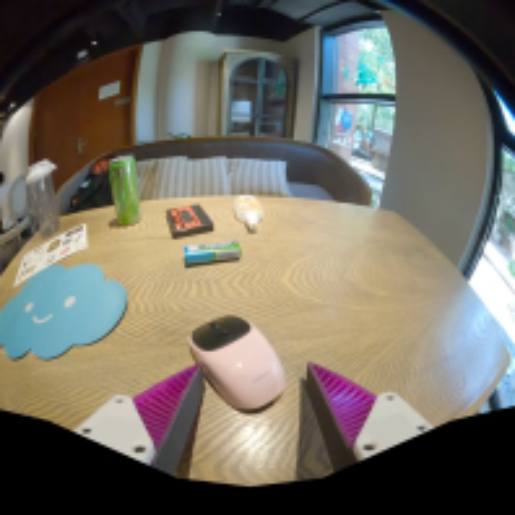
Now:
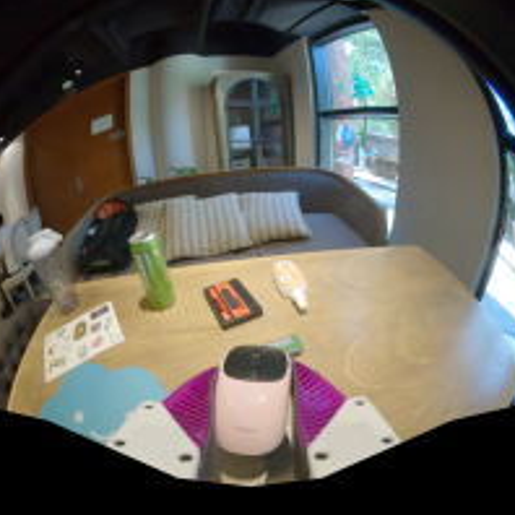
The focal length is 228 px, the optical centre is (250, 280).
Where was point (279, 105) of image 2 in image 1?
[285, 85]
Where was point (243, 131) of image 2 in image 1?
[244, 105]
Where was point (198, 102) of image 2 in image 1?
[205, 76]
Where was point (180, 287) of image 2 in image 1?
[148, 211]
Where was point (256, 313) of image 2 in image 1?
[206, 226]
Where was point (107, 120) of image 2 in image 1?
[115, 87]
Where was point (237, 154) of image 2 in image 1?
[237, 127]
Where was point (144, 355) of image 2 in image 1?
[99, 255]
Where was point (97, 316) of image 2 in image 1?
[71, 234]
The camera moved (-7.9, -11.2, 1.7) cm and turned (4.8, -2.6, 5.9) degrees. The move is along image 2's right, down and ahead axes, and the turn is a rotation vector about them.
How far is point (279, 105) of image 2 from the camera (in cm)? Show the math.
In image 1: (285, 85)
Lens distortion: too large to triangulate
Depth: about 205.1 cm
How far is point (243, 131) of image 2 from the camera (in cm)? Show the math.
In image 1: (244, 105)
Lens distortion: too large to triangulate
Depth: about 203.5 cm
